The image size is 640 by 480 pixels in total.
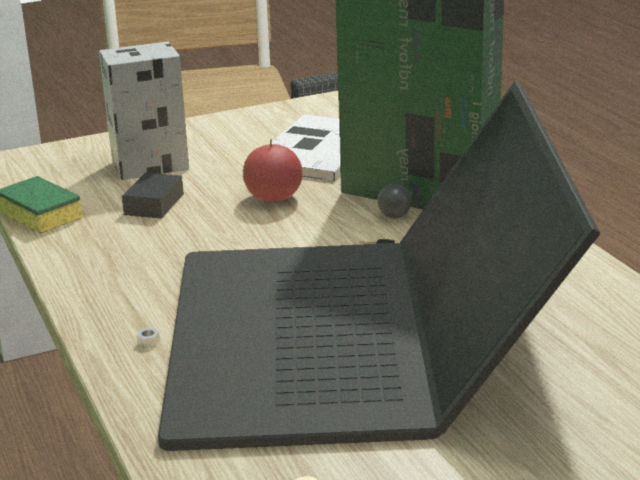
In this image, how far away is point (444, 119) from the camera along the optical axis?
4.552 feet

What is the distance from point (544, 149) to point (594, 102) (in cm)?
318.2

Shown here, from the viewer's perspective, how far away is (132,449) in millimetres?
1042

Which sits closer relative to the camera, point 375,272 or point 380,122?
point 375,272

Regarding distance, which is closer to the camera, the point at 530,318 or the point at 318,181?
the point at 530,318

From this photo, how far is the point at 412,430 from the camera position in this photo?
103.5 cm

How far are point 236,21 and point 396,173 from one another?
5.836 feet

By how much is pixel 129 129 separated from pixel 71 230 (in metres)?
0.170

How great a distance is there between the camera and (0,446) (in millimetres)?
2512

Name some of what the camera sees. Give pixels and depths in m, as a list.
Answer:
- laptop [378, 308]: 1.218 m
- ball [394, 201]: 1.408 m

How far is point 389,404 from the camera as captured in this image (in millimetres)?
1069

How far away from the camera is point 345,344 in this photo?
115.9 cm

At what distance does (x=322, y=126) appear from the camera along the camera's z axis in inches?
65.67

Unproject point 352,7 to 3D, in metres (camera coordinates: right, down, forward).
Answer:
(0.037, -0.262, 1.389)

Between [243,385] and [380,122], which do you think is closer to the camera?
[243,385]

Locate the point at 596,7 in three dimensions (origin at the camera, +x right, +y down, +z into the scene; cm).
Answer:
(116.8, -98.2, 521.4)

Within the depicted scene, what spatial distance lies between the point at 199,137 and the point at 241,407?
2.237 ft

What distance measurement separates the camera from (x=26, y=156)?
164.2cm
